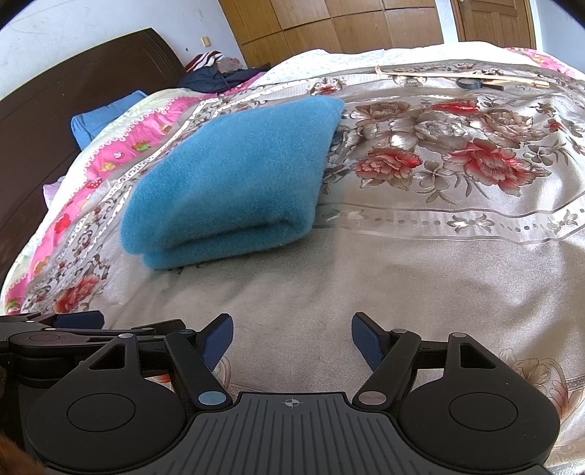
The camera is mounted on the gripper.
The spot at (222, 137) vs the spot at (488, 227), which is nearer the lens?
The spot at (488, 227).

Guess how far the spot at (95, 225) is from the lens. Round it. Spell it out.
Forty-five centimetres.

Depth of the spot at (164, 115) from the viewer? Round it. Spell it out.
Seventy-eight centimetres.

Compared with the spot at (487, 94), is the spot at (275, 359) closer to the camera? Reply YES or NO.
YES.

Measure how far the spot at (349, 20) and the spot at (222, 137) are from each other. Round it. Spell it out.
One hundred ninety-nine centimetres.

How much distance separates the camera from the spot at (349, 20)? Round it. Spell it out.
One hundred forty-five centimetres.

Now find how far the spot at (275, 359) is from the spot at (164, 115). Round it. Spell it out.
Ninety-two centimetres.

